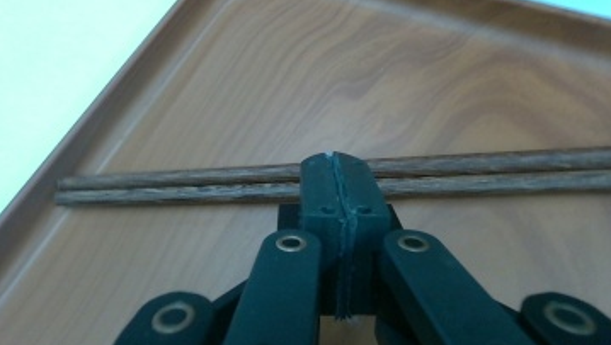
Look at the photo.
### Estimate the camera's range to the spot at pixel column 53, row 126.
0.138 m

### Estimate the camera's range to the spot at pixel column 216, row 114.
0.131 m

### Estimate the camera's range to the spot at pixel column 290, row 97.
0.131 m

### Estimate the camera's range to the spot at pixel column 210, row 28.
0.147 m

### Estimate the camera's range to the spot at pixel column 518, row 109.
0.122 m

